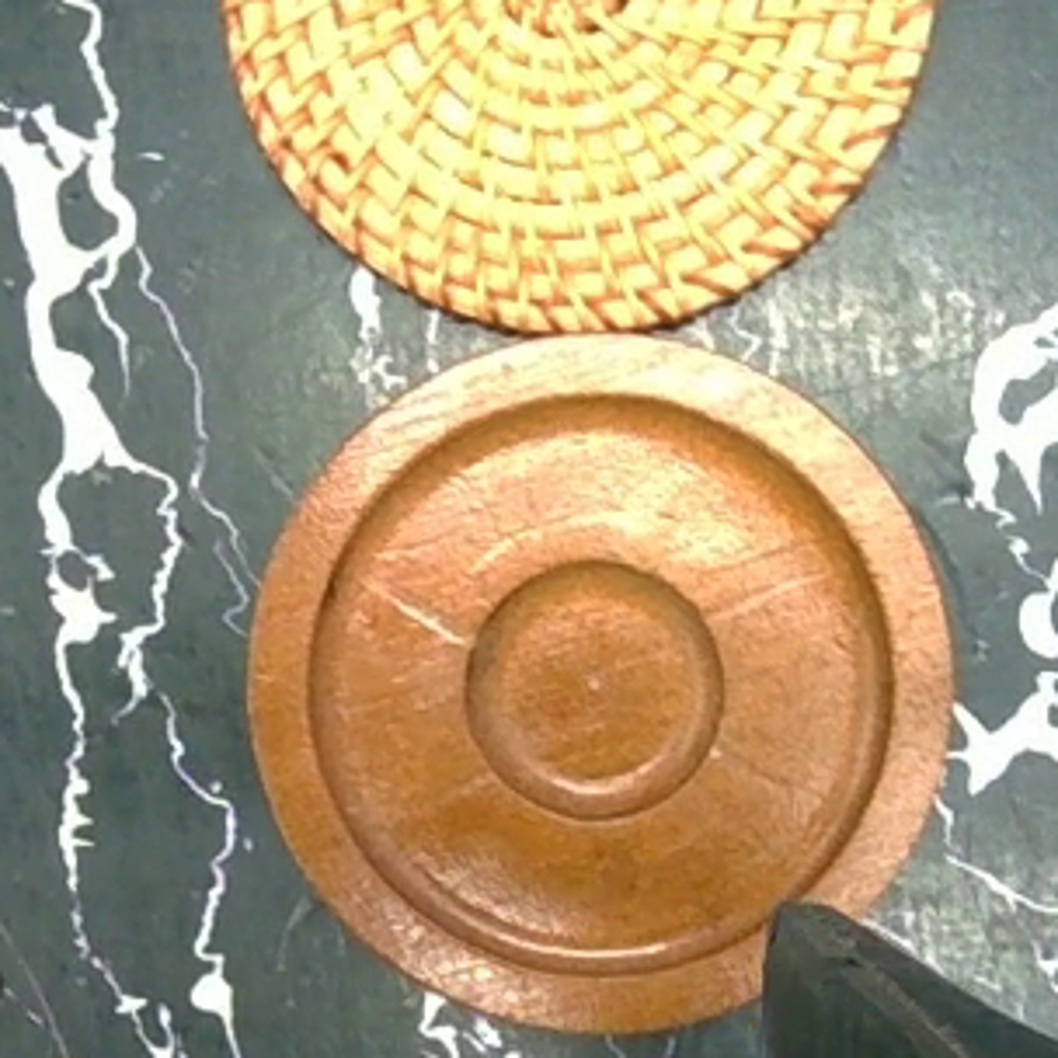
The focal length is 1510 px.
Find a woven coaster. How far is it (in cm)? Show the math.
Position in the image: (569, 95)
Edge pixels: (248, 118), (899, 118)
Size in pixels = 899 − 248 = 651 px
True size ≈ 9.9 cm
Distance from the camera = focal length × true size ÷ size in pixels = 1510 × 9.9 ÷ 651 = 23.0 cm
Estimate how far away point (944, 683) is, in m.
0.227
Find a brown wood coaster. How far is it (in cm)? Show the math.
Position in the image: (600, 652)
Edge pixels: (320, 896), (870, 463)
Size in pixels = √((870 − 320)² + (896 − 463)²) = 700 px
True size ≈ 10.9 cm
Distance from the camera = focal length × true size ÷ size in pixels = 1510 × 10.9 ÷ 700 = 23.5 cm
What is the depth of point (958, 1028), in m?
0.106
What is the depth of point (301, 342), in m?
0.244
